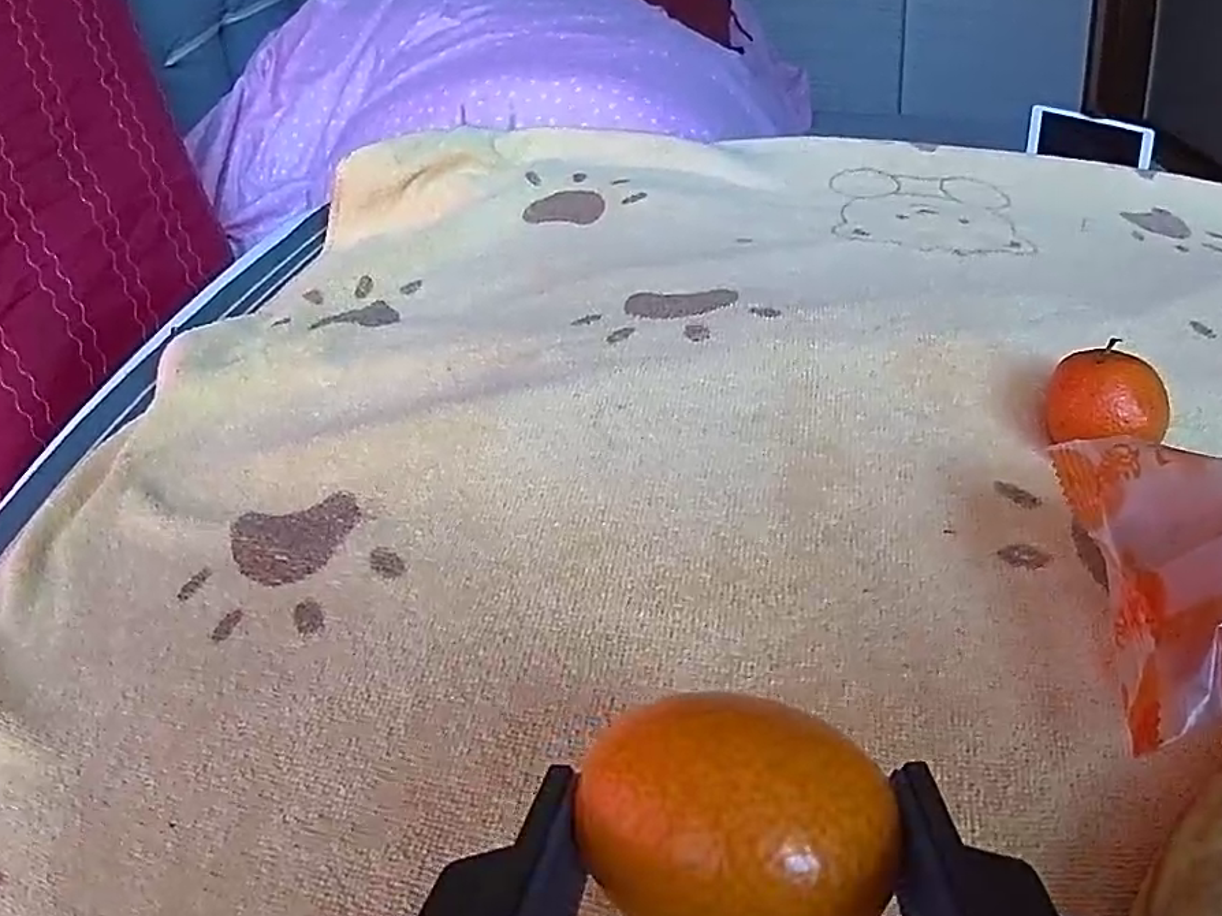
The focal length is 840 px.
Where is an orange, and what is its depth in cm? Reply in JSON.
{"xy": [733, 825], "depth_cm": 9.9}
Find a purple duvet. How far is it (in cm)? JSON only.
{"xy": [438, 41], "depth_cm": 96.2}
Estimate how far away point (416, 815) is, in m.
0.157
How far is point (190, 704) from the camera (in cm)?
17.4
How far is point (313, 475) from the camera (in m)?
0.238
